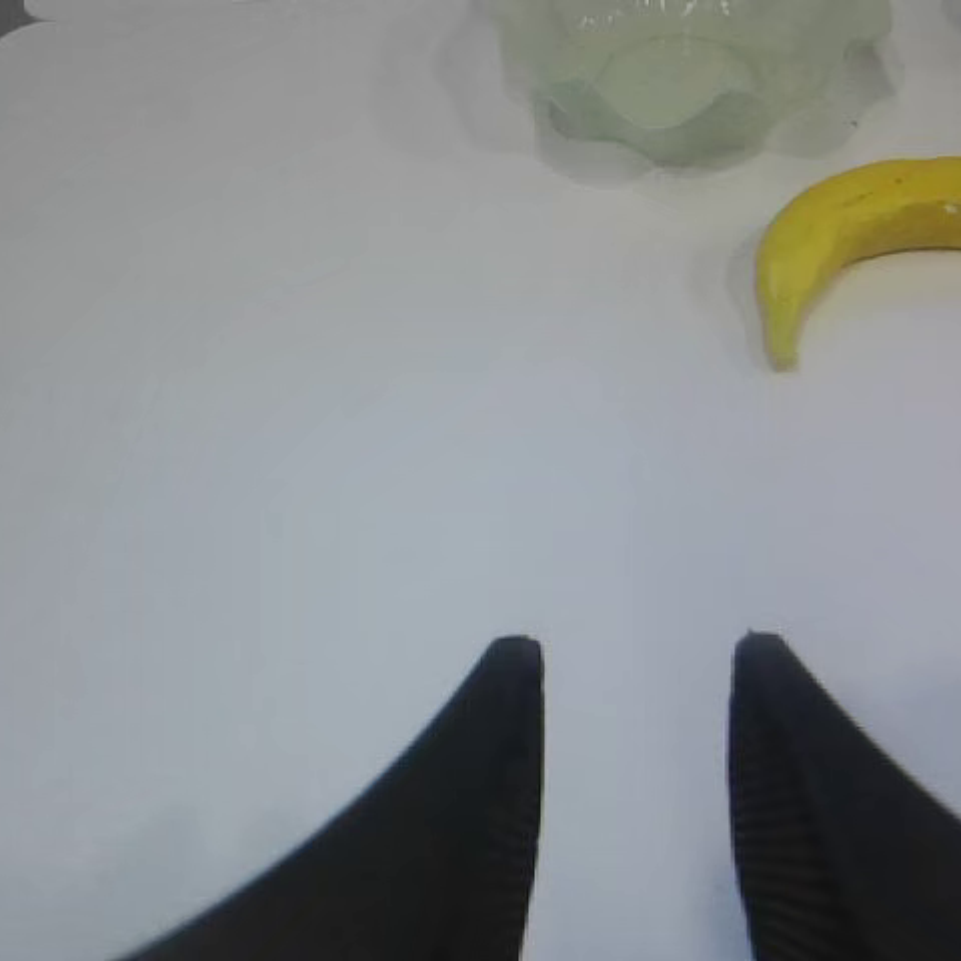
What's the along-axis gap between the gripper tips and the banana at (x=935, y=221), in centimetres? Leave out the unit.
36.7

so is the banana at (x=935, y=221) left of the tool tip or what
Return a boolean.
False

